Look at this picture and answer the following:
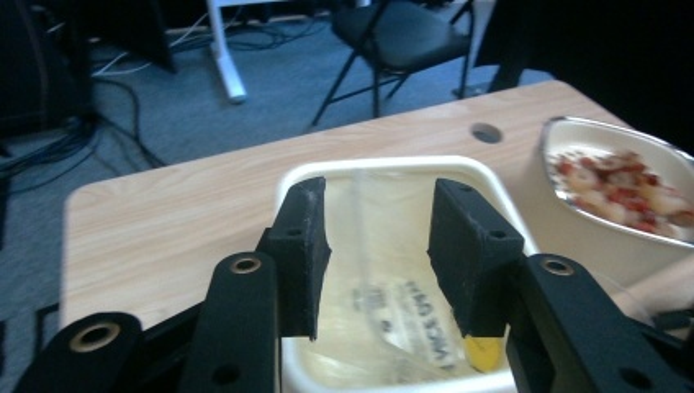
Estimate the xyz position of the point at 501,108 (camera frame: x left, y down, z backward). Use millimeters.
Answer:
(-252, -144, -579)

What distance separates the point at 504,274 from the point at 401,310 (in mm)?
273

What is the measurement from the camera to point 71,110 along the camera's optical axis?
4.143 ft

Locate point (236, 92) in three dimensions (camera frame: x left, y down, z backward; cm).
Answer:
(48.5, -45.7, -155.3)

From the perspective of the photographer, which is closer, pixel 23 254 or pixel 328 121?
pixel 23 254

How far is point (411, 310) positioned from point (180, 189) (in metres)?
0.30

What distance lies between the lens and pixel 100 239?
0.38 metres

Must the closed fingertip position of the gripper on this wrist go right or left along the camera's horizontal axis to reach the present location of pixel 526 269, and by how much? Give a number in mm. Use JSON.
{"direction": "right", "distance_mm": 25}

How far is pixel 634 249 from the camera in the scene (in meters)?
0.28

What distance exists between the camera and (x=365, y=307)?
13.04 inches

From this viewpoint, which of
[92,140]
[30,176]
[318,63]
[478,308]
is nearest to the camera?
[478,308]

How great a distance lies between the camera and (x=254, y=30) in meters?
1.99

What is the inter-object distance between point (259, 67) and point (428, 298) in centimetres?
166.7

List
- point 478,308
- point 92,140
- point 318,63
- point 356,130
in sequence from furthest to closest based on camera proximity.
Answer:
1. point 318,63
2. point 92,140
3. point 356,130
4. point 478,308

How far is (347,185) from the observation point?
268mm

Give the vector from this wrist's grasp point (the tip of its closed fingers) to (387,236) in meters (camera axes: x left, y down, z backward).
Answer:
(-0.026, 0.028, -0.203)

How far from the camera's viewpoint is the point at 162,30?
52.49 inches

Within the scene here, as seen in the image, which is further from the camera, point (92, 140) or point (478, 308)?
point (92, 140)

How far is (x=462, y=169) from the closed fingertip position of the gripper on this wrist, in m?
0.17

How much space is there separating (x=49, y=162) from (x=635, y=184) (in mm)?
1639

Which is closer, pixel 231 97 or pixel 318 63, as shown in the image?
pixel 231 97

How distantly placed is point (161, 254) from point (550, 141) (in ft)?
1.34

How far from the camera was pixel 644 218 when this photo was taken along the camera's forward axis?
11.41 inches

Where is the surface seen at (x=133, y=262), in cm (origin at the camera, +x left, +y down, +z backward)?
(21.8, 6.7, -36.0)

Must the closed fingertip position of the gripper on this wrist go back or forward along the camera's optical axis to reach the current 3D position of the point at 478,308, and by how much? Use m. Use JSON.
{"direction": "back", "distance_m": 0.035}

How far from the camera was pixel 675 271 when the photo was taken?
1.301ft

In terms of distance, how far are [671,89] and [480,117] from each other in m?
0.85
